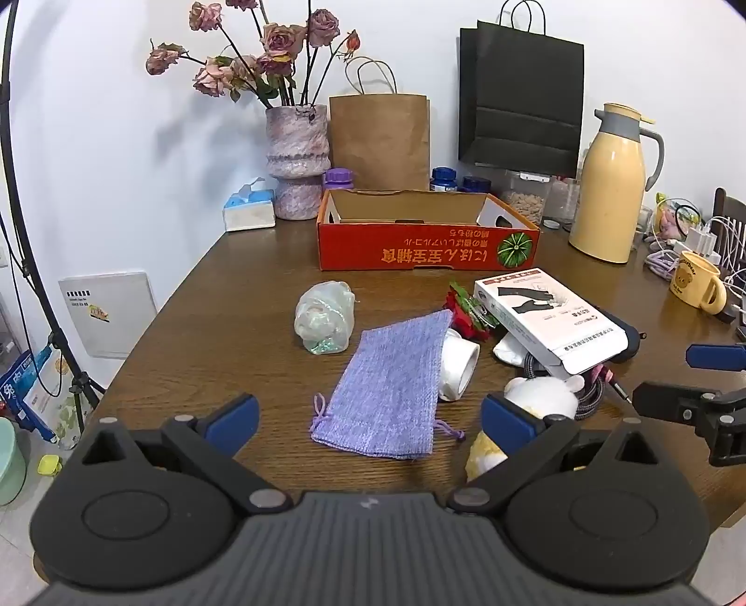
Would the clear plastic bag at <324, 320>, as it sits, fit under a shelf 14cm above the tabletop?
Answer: yes
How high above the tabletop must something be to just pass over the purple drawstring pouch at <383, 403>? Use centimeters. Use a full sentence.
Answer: Measured up from the tabletop, the highest point of the purple drawstring pouch at <383, 403> is at 5.0cm.
